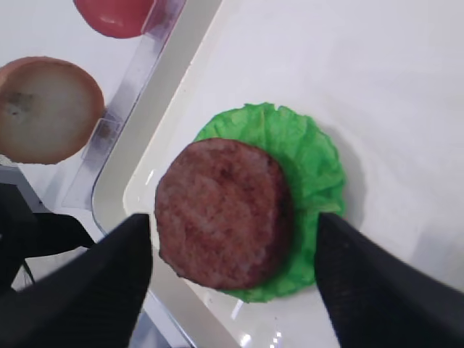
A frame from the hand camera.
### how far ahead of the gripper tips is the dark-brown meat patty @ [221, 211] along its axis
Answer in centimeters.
5.6

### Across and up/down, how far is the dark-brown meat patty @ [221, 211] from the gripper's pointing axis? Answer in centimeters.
left: 0.6; down: 2.2

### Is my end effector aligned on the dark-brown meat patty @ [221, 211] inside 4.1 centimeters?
yes

